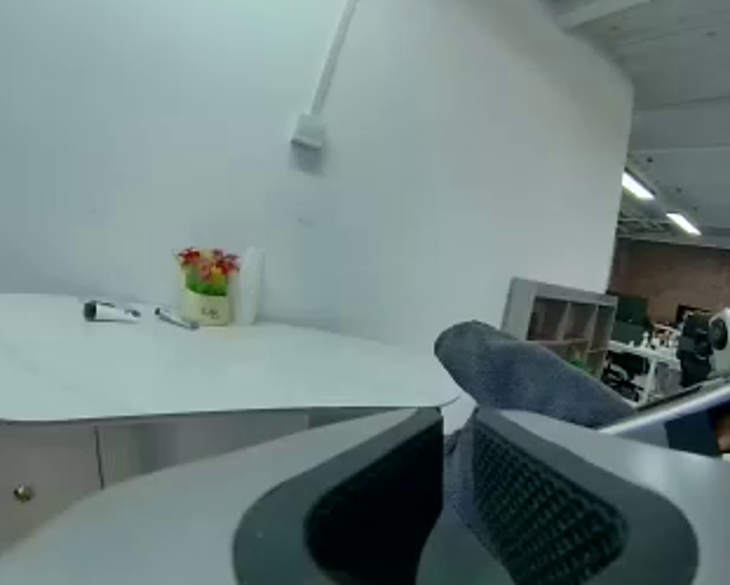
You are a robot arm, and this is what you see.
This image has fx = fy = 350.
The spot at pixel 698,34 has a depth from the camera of 1.04 m.
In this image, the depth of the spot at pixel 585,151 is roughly 1.56 m.
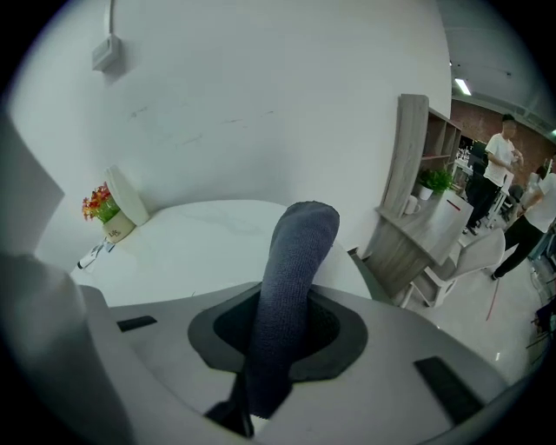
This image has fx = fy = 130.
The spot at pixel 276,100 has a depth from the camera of 0.29 m.
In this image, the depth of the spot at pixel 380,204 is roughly 0.66 m.
